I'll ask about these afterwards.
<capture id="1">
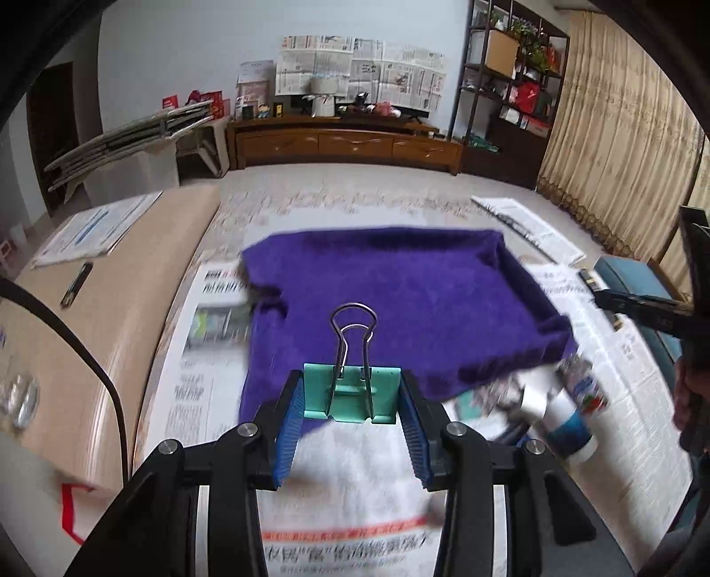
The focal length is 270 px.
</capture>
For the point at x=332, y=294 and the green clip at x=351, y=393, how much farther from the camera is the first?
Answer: 18.5 centimeters
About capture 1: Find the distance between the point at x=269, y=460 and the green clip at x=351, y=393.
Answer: 5.2 centimeters
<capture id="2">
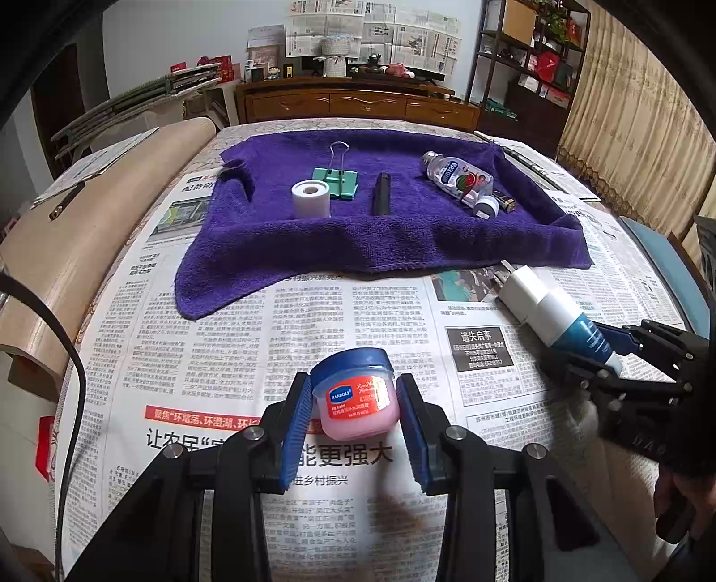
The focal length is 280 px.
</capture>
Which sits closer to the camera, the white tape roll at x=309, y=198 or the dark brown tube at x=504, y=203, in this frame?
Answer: the white tape roll
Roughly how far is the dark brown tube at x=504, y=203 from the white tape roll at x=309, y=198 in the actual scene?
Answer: 20.9 centimeters
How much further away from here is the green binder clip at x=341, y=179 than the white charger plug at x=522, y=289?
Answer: 6.9 centimeters
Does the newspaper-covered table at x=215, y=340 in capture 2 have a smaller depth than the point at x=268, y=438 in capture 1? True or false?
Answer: false
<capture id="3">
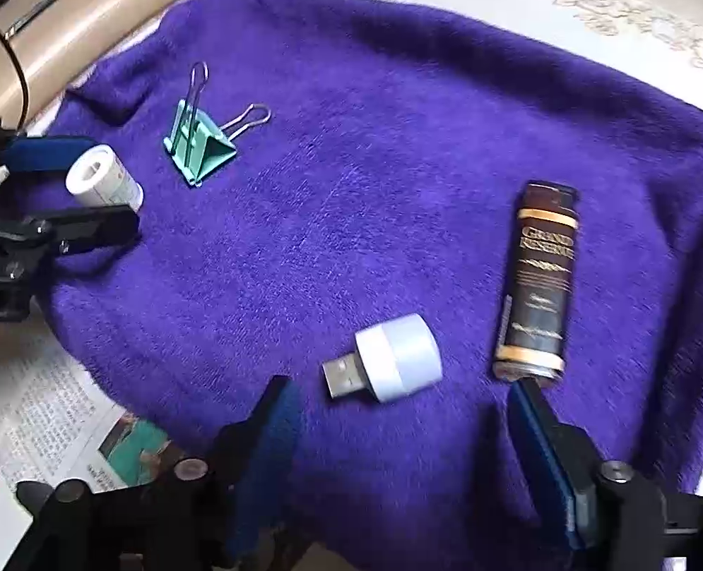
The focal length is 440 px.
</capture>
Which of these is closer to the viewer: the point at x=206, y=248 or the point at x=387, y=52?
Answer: the point at x=206, y=248
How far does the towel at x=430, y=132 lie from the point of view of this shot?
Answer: 18.7 centimeters
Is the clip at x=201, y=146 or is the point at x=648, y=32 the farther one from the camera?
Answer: the point at x=648, y=32
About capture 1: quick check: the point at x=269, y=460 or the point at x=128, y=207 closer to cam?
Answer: the point at x=269, y=460
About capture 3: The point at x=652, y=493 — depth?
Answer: 5.9 centimeters
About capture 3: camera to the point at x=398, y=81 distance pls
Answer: 20.6 centimeters
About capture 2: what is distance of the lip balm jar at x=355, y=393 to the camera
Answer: 10.5 centimeters
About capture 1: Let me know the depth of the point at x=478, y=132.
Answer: 206.0 centimeters
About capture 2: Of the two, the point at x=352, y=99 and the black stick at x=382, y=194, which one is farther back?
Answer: the point at x=352, y=99
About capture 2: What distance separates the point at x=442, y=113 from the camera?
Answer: 162.0 centimeters
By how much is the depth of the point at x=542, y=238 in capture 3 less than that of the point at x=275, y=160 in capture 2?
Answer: 12.7 centimeters
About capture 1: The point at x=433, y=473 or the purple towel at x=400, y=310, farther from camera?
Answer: the purple towel at x=400, y=310
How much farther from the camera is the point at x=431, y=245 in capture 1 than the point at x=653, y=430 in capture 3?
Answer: 25.4 centimeters
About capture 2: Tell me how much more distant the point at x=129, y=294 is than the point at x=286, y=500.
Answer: 6.3 centimeters
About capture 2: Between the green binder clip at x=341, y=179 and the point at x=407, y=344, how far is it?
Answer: 16.3 centimeters
